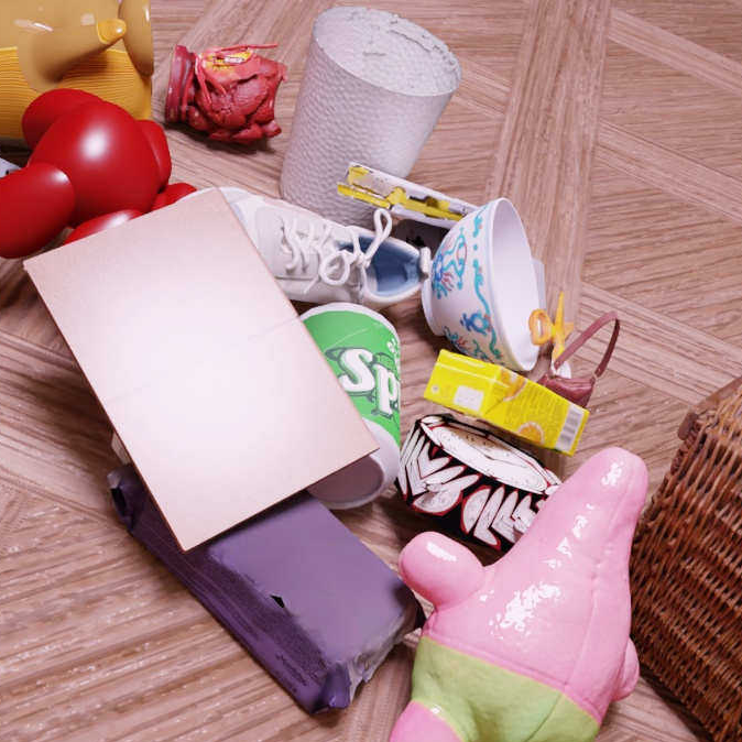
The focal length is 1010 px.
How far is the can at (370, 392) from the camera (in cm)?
72.1
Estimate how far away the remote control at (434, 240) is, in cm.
94.1
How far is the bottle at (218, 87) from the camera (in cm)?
94.0
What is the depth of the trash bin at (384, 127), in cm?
90.2
